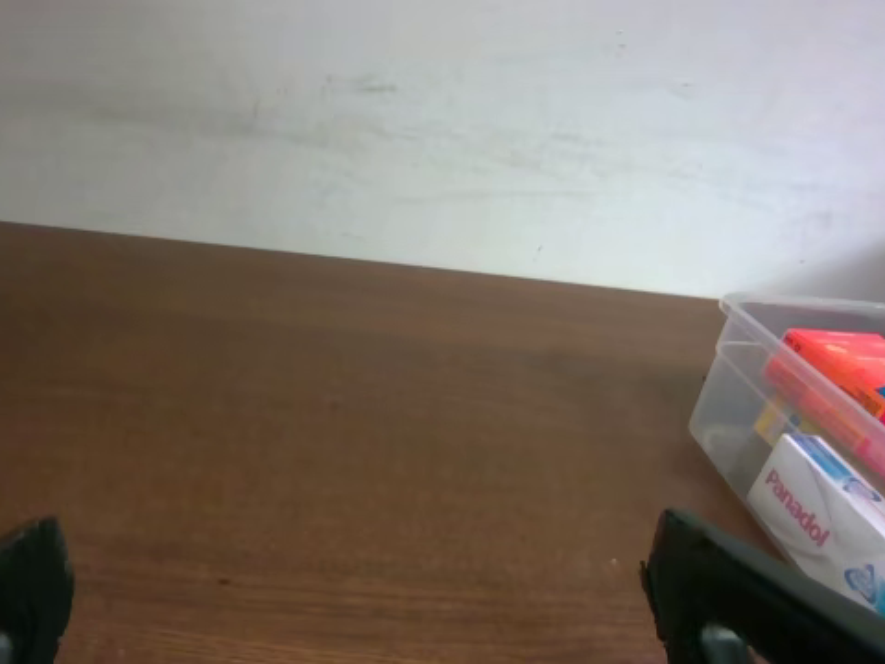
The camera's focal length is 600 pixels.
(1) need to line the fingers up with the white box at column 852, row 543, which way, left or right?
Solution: right
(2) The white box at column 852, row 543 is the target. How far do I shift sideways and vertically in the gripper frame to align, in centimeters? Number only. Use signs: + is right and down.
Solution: [23.9, 14.8]
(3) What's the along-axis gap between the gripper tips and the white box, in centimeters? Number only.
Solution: 14.6
